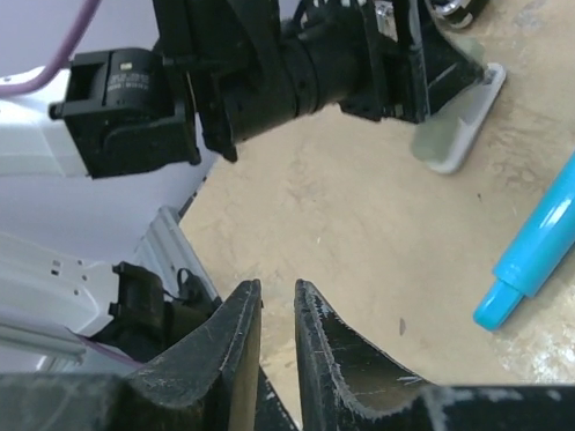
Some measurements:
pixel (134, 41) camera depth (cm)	68.5
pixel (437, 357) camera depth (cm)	38.8
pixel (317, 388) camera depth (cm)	7.5
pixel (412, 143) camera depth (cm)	47.4
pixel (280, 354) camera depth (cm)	51.7
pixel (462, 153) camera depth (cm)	43.0
